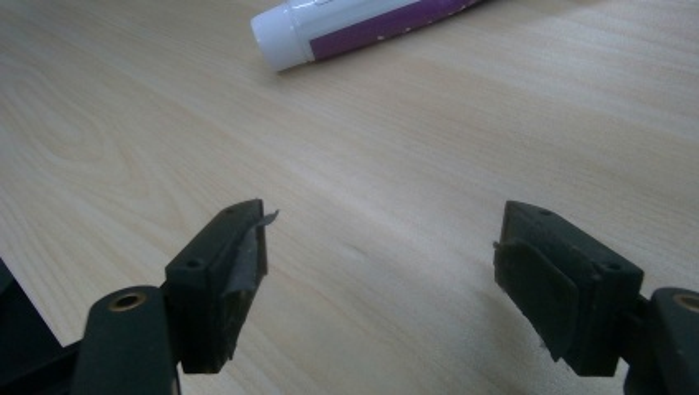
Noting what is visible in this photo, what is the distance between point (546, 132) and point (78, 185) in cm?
22.1

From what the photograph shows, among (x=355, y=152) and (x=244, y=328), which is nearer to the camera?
(x=244, y=328)

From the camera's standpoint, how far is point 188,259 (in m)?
0.066

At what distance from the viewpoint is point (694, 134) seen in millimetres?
128

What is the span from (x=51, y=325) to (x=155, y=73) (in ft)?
0.472

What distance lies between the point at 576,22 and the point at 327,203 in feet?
0.468

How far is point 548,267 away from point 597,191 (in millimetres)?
73

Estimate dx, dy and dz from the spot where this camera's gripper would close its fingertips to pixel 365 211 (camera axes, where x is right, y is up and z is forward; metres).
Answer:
(-0.002, 0.001, 0.029)

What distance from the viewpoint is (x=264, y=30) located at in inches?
6.59

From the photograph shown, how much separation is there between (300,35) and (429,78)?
6.4 cm

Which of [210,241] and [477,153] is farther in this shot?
[477,153]

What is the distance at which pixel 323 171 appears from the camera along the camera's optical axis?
154 mm

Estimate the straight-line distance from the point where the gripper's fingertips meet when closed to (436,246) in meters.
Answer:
0.030

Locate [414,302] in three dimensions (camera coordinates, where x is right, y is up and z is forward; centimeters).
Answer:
(2.2, -3.6, 12.1)

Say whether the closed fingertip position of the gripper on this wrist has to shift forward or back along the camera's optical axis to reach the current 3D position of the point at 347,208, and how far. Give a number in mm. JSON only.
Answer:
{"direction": "forward", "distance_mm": 31}

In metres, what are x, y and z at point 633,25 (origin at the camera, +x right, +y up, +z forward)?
(0.126, 0.076, 0.157)

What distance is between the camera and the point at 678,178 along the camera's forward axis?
12.2cm

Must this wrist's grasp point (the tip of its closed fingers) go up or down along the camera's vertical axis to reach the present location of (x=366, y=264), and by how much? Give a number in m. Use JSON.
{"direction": "down", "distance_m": 0.018}

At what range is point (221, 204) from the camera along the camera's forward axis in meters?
0.157

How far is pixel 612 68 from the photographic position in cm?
14.9

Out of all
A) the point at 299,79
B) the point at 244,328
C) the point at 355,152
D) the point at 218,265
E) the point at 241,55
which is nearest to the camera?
the point at 218,265

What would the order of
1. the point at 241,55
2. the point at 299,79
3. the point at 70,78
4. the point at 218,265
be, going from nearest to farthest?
the point at 218,265, the point at 299,79, the point at 241,55, the point at 70,78

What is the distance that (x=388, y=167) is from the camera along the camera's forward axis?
149 millimetres

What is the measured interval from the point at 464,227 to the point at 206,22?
20.5 centimetres

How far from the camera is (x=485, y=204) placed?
0.132m

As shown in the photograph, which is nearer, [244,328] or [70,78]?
[244,328]

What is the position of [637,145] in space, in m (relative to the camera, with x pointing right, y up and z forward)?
(0.106, 0.019, 0.131)
